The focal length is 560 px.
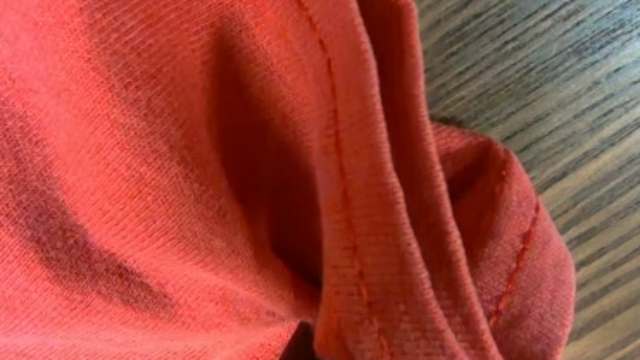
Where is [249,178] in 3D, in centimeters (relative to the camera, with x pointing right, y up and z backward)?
(-1.1, 0.0, -9.2)

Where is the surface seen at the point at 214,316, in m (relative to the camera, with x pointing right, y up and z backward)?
(-0.018, -0.024, -0.103)

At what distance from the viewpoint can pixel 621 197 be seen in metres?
0.09

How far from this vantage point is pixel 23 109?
8.5cm

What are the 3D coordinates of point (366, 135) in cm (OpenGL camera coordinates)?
(0.7, 0.7, -8.1)

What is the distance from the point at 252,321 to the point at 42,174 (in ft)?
0.14

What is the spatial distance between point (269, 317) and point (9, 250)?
44 millimetres

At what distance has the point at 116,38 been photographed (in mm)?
81

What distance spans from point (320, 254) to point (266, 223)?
1.0cm

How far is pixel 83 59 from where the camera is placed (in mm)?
83

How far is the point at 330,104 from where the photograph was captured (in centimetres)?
8.2

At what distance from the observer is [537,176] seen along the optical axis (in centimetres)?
8.8

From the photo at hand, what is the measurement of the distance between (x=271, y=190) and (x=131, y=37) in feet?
0.10

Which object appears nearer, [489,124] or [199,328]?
[489,124]

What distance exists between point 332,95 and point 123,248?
0.142ft

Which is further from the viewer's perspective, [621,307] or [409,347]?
[621,307]

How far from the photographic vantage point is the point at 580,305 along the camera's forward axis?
101mm

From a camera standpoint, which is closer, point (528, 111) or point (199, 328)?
point (528, 111)

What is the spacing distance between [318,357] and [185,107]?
0.04 m

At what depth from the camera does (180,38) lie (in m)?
0.08

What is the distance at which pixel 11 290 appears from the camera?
9.8 cm
